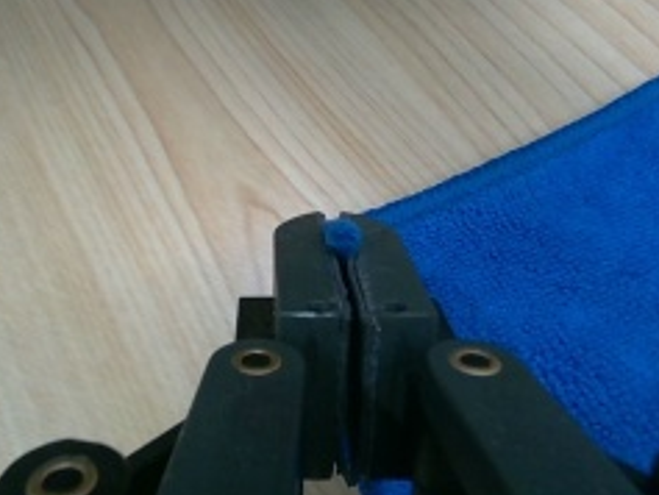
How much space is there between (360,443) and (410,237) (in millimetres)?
66

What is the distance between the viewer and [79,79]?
0.159 metres

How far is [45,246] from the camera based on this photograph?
13.6 centimetres

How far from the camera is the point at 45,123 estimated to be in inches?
5.97

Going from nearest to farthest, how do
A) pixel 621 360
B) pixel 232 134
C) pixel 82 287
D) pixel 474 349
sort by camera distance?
pixel 474 349 → pixel 621 360 → pixel 82 287 → pixel 232 134

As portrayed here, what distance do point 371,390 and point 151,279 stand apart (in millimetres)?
73

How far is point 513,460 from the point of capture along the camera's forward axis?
0.185 ft

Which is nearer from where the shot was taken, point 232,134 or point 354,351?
point 354,351

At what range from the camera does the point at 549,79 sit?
16.6 centimetres

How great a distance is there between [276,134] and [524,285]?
2.78 inches

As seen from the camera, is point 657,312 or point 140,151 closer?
point 657,312

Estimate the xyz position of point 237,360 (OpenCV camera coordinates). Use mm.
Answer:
(-11, 13, 71)

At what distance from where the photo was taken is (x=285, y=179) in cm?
14.8

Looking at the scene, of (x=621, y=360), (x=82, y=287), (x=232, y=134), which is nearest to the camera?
(x=621, y=360)

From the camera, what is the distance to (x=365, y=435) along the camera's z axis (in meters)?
0.080

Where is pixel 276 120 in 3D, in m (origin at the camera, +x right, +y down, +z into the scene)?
(-0.014, -0.033, 0.155)

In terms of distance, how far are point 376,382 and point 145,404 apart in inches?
2.49

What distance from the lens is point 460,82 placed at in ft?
0.538

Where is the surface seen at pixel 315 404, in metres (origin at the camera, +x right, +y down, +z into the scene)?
(-0.002, 0.020, 0.080)

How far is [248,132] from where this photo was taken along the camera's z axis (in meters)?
0.153

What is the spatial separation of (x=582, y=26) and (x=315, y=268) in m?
0.132

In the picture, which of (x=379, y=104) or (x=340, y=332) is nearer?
(x=340, y=332)
